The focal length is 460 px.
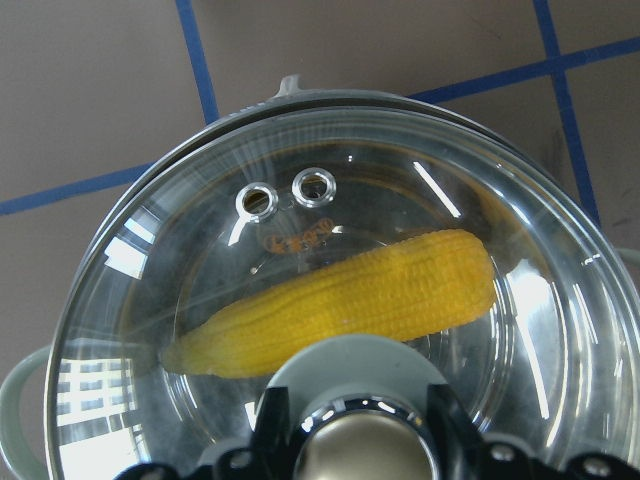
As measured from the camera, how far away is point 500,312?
0.767 ft

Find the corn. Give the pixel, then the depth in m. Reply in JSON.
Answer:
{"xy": [349, 304], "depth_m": 0.225}

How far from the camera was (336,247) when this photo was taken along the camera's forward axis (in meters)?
0.257

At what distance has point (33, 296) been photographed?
318mm

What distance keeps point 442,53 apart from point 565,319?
19.9 cm

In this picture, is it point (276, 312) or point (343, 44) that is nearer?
point (276, 312)

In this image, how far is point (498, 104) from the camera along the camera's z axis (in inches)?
12.48

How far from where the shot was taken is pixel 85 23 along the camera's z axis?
0.315 metres

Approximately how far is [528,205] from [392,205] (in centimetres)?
6.9

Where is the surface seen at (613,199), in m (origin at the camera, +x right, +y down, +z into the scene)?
(0.199, -0.026, 0.319)

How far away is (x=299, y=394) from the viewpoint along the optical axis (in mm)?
139

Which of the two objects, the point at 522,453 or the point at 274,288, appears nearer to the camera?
the point at 522,453

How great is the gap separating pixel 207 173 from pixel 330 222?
76 mm

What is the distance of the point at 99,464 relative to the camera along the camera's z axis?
190 millimetres

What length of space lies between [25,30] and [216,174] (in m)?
0.224

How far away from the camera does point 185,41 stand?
315 millimetres

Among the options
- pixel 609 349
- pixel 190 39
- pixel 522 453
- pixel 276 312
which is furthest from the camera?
pixel 190 39

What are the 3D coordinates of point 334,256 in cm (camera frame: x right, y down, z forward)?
(0.5, 1.1, 25.7)
